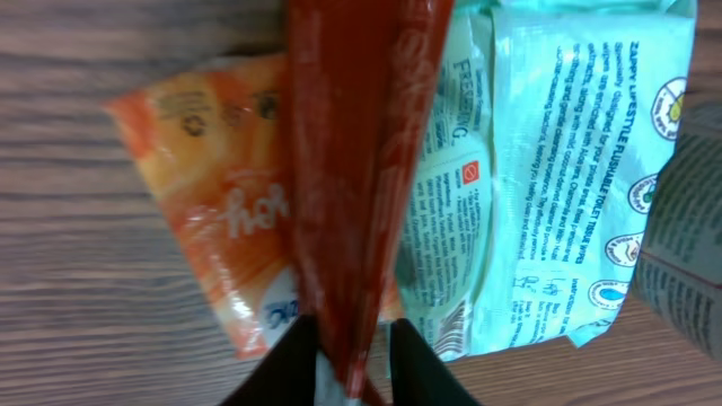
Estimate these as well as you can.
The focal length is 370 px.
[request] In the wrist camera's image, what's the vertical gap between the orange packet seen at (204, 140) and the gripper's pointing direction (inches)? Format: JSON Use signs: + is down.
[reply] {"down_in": -2.0}
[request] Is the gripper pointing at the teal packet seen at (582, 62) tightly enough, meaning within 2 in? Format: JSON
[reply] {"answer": false}
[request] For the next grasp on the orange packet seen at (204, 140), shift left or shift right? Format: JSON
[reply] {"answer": "left"}
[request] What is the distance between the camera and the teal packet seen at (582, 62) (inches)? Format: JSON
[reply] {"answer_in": 3.2}
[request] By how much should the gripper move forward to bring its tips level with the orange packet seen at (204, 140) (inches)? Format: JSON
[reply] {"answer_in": 0.2}
